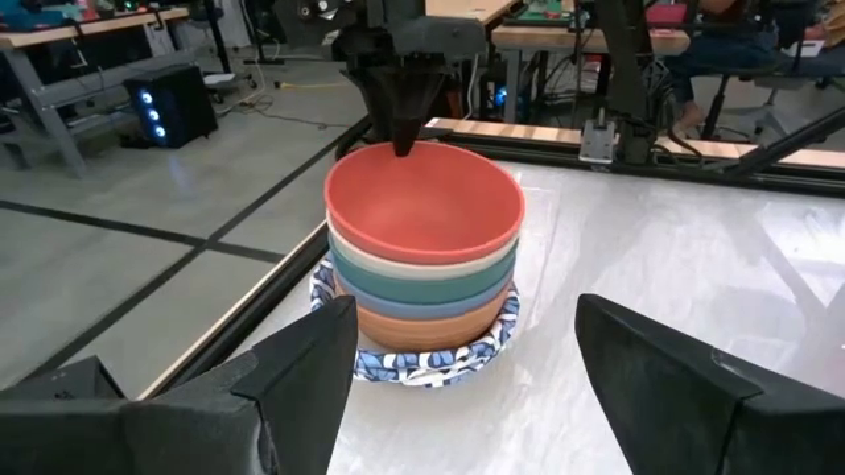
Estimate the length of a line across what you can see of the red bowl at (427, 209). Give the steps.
Real size ≈ 14.9 cm
Edges: (324, 197), (523, 208)
Apparent size = √((523 - 324)² + (208 - 197)²) = 199 px
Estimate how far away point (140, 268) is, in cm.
190.0
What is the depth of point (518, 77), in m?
2.098
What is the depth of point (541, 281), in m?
0.495
